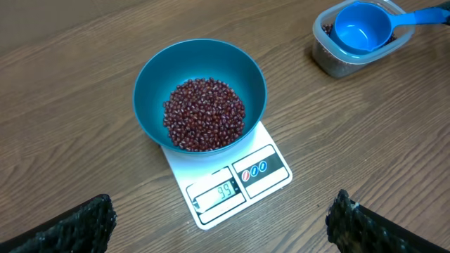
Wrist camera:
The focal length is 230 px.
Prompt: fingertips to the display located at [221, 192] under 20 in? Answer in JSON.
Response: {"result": true}

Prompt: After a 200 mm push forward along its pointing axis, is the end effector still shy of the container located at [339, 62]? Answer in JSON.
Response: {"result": true}

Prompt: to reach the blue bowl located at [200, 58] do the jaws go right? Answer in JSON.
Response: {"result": false}

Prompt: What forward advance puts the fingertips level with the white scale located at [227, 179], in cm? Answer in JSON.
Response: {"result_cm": 19.0}

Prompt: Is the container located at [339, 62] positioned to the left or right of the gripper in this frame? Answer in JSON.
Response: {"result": "right"}

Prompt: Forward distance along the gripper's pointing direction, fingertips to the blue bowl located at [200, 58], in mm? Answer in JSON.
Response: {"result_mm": 286}

